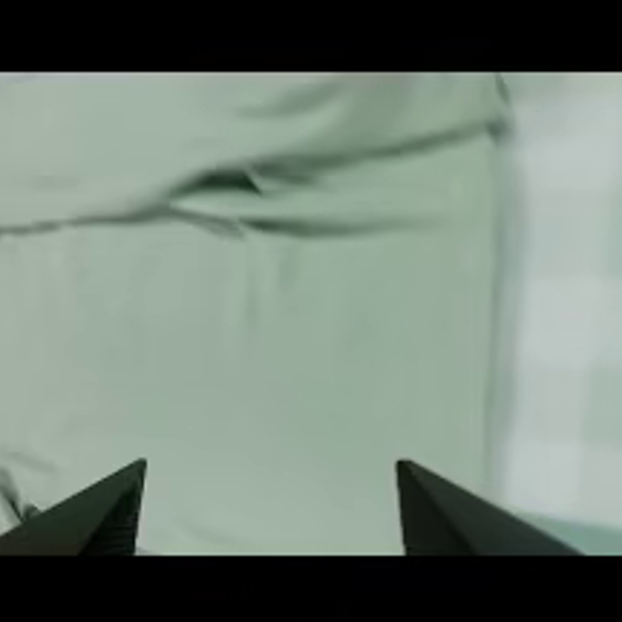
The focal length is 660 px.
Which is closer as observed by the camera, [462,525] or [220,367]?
[462,525]

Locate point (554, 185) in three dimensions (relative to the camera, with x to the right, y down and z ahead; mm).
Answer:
(99, -51, 282)

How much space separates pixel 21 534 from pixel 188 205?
291mm

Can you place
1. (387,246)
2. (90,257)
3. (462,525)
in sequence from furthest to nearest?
1. (90,257)
2. (387,246)
3. (462,525)

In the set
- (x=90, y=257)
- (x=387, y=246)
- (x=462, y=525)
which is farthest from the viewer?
(x=90, y=257)

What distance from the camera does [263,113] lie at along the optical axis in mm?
356

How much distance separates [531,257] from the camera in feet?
0.959

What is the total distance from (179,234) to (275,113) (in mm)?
103

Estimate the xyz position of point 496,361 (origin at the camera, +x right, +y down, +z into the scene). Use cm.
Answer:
(8.5, 2.3, 31.0)

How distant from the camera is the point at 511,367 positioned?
307 millimetres

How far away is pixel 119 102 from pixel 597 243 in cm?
29.3

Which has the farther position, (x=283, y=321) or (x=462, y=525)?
(x=283, y=321)

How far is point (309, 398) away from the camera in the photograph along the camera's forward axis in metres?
0.377

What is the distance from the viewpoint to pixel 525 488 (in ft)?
1.027

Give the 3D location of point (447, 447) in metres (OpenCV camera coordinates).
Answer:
(0.068, 0.069, 0.332)

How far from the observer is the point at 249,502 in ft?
1.379

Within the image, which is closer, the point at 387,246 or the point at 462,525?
the point at 462,525

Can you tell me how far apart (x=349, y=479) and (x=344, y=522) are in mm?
29

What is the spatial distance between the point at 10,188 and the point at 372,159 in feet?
1.054

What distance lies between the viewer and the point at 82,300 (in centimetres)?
48.3

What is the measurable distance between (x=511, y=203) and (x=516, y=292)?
0.127 feet

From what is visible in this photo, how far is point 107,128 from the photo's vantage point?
42.8cm

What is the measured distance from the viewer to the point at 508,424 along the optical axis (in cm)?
31.2
